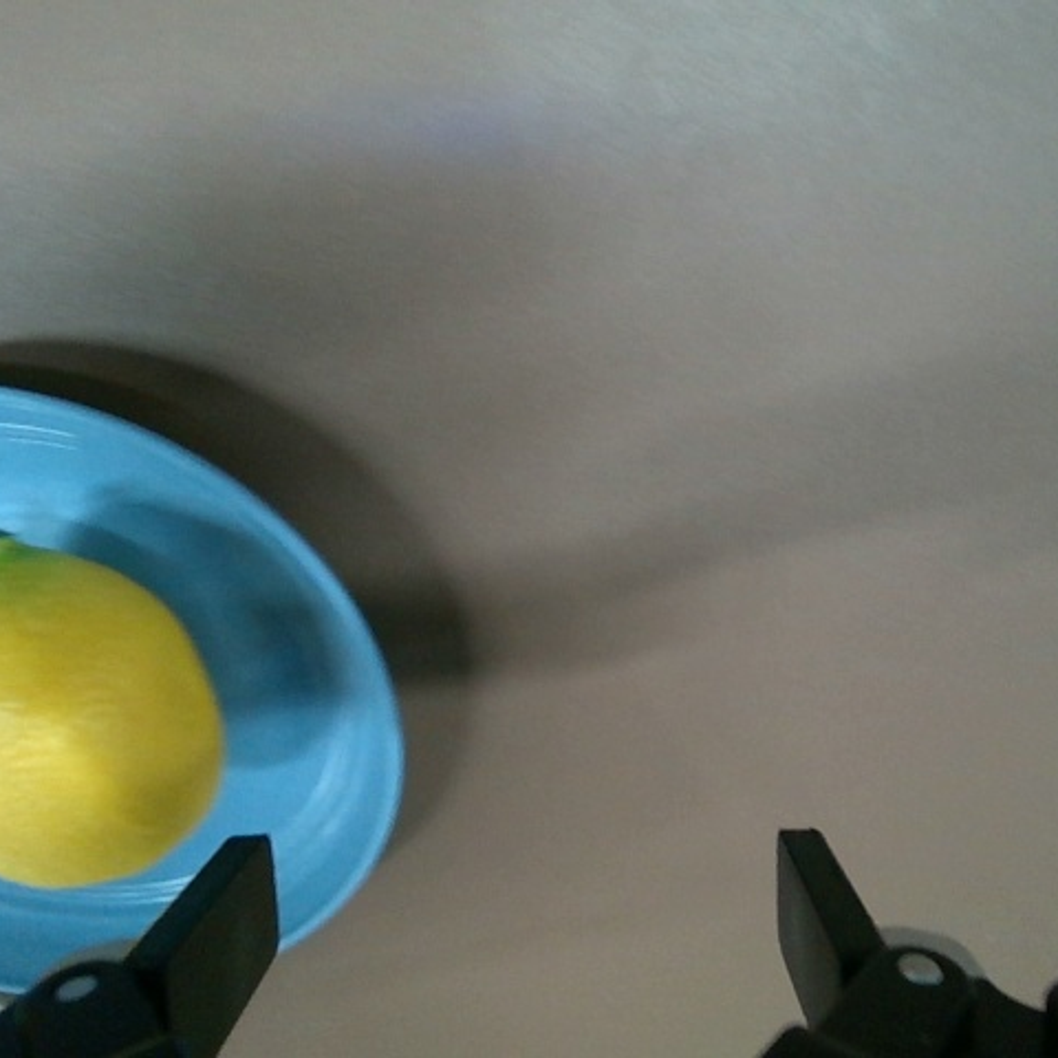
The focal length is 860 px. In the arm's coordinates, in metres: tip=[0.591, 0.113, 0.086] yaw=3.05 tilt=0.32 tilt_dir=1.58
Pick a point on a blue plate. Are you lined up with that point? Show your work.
Blue plate: pixel (62, 474)
Going straight down, the gripper lands at: (532, 604)
Gap right in the picture ≈ -0.119 m
Gap up in the picture ≈ 0.046 m
Picture right, in the arm's axes = (cos(yaw), sin(yaw)) = (cos(3.05), sin(3.05)) = (-0.996, 0.091)
Picture up, in the arm's axes = (-sin(yaw), cos(yaw)) = (-0.091, -0.996)
Move = gap right · picture right + gap up · picture up = -0.119 · (-0.996, 0.091) + 0.046 · (-0.091, -0.996) = (0.114, -0.057) m
Target = tip + move = (0.591, 0.113) + (0.114, -0.057) = (0.705, 0.056) m
Distance to move = √(0.114² + (-0.057)²) = 0.127 m
Lined up (within 0.02 m)? 0.127 ≥ 0.02, so no
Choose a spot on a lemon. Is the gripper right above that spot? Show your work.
Lemon: pixel (58, 726)
Going straight down, the gripper lands at: (532, 604)
Gap right in the picture ≈ -0.105 m
Gap up in the picture ≈ 0.006 m, ignoring height (the point only appears below the landing spot because of the viewpoint)
Picture right, in the arm's axes = (cos(yaw), sin(yaw)) = (cos(3.05), sin(3.05)) = (-0.996, 0.091)
Picture up, in the arm's axes = (-sin(yaw), cos(yaw)) = (-0.091, -0.996)
Move = gap right · picture right + gap up · picture up = -0.105 · (-0.996, 0.091) + 0.006 · (-0.091, -0.996) = (0.104, -0.016) m
Target = tip + move = (0.591, 0.113) + (0.104, -0.016) = (0.695, 0.097) m
Distance to move = √(0.104² + (-0.016)²) = 0.105 m
Lined up (within 0.02 m)? 0.105 ≥ 0.02, so no
